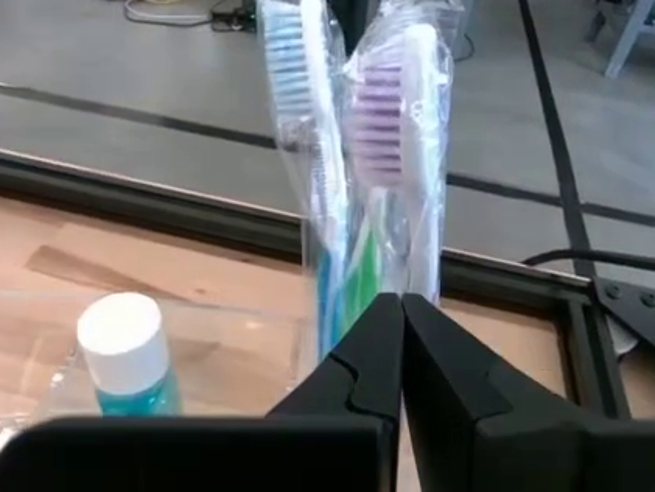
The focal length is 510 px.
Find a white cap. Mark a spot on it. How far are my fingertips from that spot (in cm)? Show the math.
Where the fingertips would meet: pixel (400, 314), depth: about 10.9 cm
White cap: pixel (122, 337), depth: about 14.0 cm
Forward = object depth - fingertip depth = 14.0 - 10.9 = 3.1 cm
Right of the fingertips: about -7.4 cm
Down from the fingertips: about 1.2 cm
Straight-line distance = sqrt(forward^2 + right^2 + down^2) = sqrt(3.1^2 + (-7.4)^2 + 1.2^2) = 8.1 cm
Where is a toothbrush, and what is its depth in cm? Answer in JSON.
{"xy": [291, 22], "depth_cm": 13.1}
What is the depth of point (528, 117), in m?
2.430
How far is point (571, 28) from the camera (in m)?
3.503
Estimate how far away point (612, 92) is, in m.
2.780
